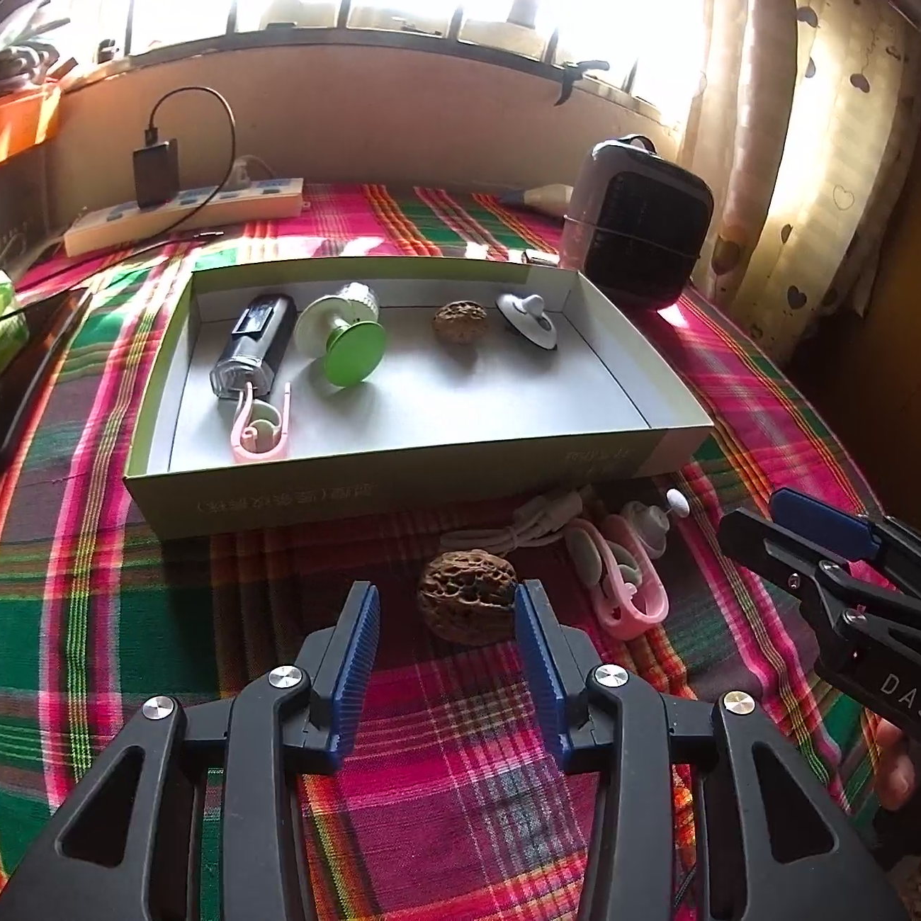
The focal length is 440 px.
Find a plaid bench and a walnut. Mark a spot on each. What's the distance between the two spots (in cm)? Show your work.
Plaid bench: pixel (93, 603), depth ≈ 11.3 cm
Walnut: pixel (466, 597), depth ≈ 12.1 cm
Offset across the image ≈ 13.1 cm
Depth offset = 12.1 - 11.3 = 0.8 cm
Distance = √(offset across the image² + depth offset²) = √(13.1² + 0.8²) = 13.1 cm
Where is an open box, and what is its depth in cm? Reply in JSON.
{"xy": [419, 482], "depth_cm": 14.6}
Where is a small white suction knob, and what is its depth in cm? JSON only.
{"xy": [649, 521], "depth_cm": 15.8}
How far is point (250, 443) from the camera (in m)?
0.148
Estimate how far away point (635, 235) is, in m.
0.267
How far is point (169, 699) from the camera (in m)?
0.064
